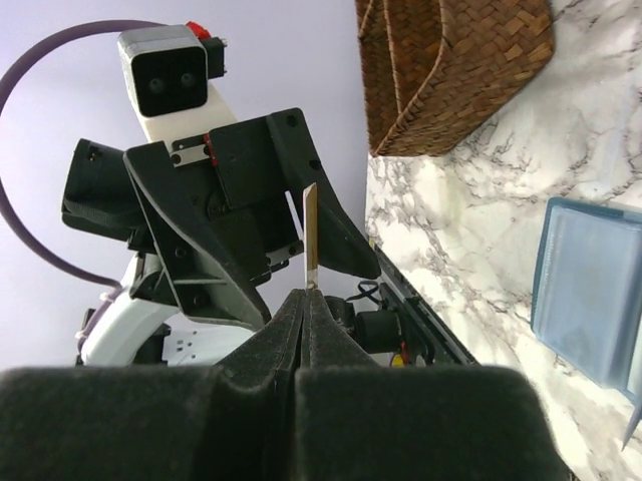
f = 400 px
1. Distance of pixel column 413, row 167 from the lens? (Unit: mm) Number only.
518
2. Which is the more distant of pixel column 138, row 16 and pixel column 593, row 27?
pixel column 138, row 16
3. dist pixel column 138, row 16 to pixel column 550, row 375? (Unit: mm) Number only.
750
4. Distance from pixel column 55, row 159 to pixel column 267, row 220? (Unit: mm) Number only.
620
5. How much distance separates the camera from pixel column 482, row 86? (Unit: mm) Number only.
294
